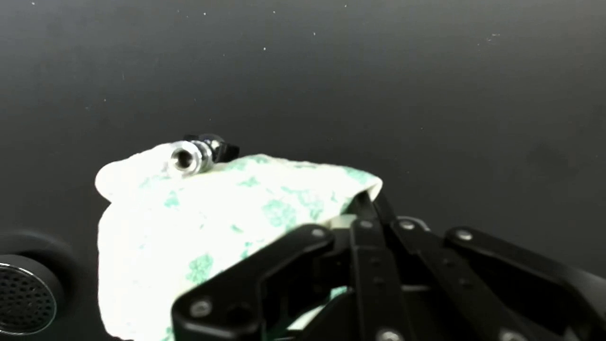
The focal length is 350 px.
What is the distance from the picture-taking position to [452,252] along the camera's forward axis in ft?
0.340

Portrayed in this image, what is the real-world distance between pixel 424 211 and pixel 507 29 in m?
0.191

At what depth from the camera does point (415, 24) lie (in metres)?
0.308

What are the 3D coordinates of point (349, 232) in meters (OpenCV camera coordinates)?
(0.017, 0.023, 0.131)

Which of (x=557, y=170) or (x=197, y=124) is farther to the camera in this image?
(x=557, y=170)

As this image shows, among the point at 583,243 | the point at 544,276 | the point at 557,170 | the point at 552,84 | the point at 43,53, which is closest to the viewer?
the point at 544,276

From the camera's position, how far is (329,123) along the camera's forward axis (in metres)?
0.336

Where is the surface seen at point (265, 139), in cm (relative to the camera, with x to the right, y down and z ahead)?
(-3.8, -3.2, 33.7)

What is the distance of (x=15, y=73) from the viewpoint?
0.994 ft

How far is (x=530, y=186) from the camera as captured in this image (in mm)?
376

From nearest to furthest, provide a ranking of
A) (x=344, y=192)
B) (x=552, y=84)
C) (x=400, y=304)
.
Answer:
(x=400, y=304), (x=344, y=192), (x=552, y=84)

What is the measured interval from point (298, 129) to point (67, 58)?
0.688 ft

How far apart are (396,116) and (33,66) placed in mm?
328

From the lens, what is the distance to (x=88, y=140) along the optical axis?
0.328m

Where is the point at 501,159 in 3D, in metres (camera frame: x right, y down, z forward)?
(0.204, -0.013, 0.362)

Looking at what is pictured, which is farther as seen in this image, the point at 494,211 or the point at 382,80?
the point at 494,211

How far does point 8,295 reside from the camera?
1.142 feet

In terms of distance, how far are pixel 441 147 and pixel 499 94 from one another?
7.3 centimetres

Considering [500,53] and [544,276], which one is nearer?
[544,276]

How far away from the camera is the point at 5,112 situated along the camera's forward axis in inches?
12.38

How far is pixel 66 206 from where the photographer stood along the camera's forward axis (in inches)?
13.84

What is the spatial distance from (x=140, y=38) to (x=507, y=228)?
16.68 inches

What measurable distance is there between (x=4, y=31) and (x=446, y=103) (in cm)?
39.4
